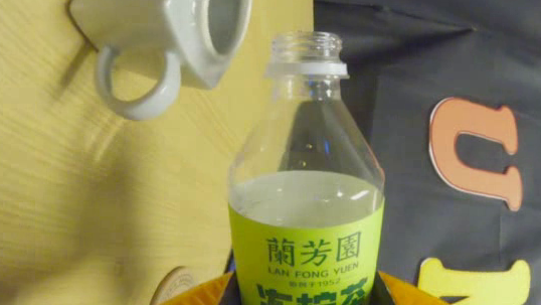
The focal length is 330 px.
Q: Could you estimate how far point column 68, row 57 is from the camera?
A: The camera depth at point column 68, row 57 is 12.9cm.
Q: I'd like the distance from the camera to point column 105, row 117.
A: Seen from the camera, point column 105, row 117 lies at a depth of 17.1cm.
Q: I want to know how far the teapot @ column 178, row 10 is from the camera.
A: The camera is separated from the teapot @ column 178, row 10 by 10.1cm.
Q: In this picture, how far from the camera is point column 511, row 128?
A: Along the camera's viewing axis, point column 511, row 128 is 72.3cm out.
Q: Point column 131, row 38 — depth?
A: Point column 131, row 38 sits 11.5cm from the camera.
Q: I'd like the distance from the camera to point column 192, row 46.
A: The distance from the camera to point column 192, row 46 is 11.4cm.
Q: Compute the depth of point column 494, row 61 in camera coordinates.
A: By my estimate, point column 494, row 61 is 83.4cm from the camera.
Q: How far does the camera sit from point column 376, row 78?
A: Measured from the camera, point column 376, row 78 is 79.0cm away.
